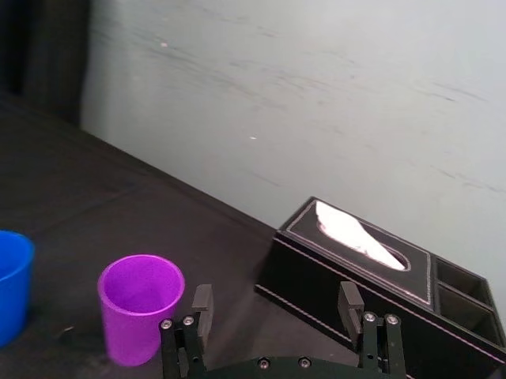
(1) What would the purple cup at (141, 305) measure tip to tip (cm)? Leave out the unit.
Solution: 9.2
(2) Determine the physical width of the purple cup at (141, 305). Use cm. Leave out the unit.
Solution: 5.7
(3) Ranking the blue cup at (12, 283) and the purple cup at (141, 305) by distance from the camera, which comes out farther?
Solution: purple cup
